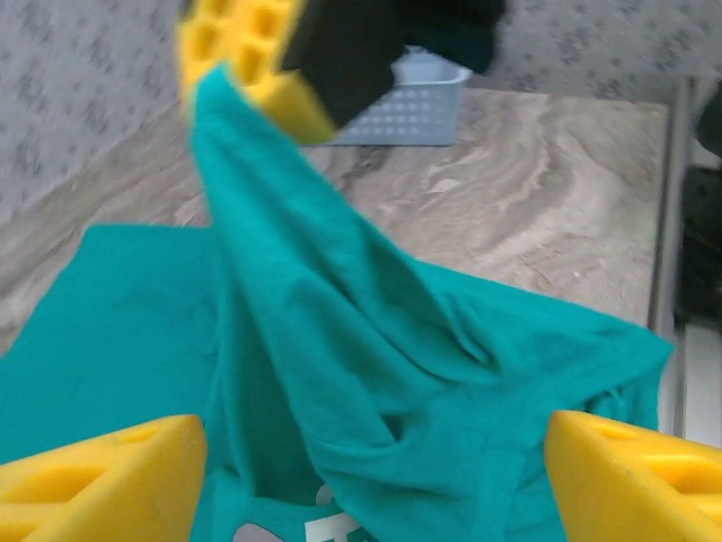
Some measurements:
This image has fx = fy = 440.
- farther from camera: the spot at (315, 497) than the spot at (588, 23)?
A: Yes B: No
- B: No
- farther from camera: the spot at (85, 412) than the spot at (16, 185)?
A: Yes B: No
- B: No
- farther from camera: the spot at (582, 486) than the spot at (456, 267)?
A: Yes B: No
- B: No
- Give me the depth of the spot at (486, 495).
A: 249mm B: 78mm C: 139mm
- A: 249mm
